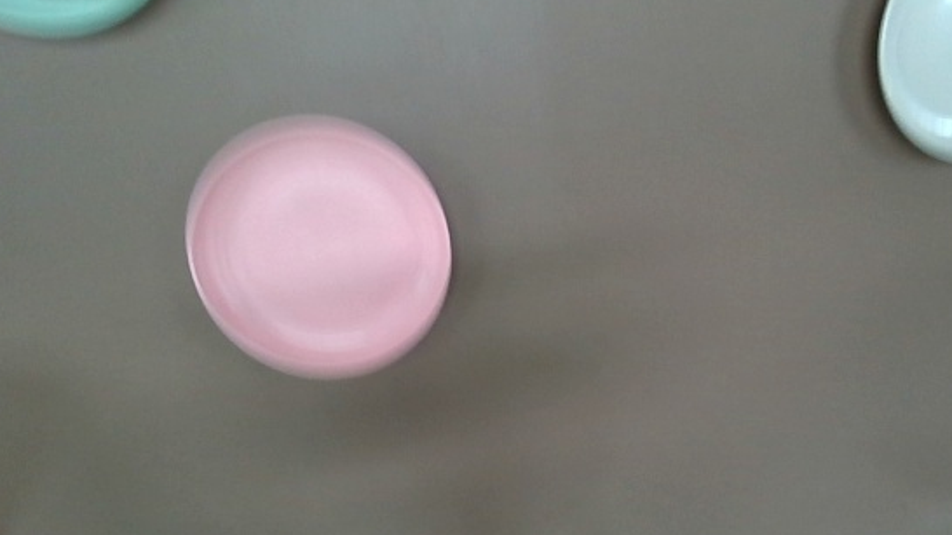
Estimate the pink plate near (318, 250)'s real width, not how big it looks in the image. Reply in plain English.
Roughly 19.9 cm.
